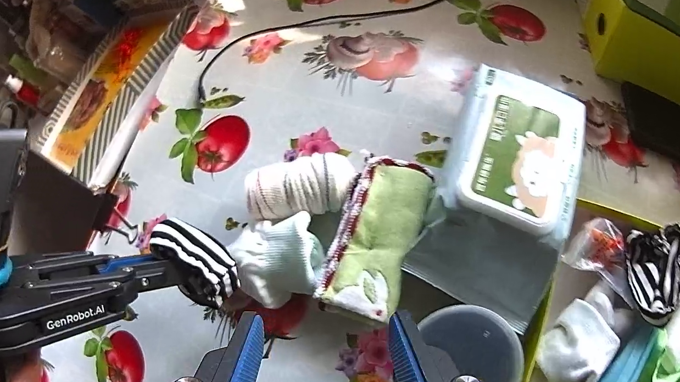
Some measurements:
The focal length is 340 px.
From the camera's view, to reach the green towel at <383, 212>, which way must the striped cloth at <209, 274> travel horizontally?
right
Does the green towel at <383, 212> measure under 7.5 cm across? (Y/N)
Y
The striped cloth at <209, 274> is the goal: which vertical direction on screen gets the green towel at <383, 212> there?
down
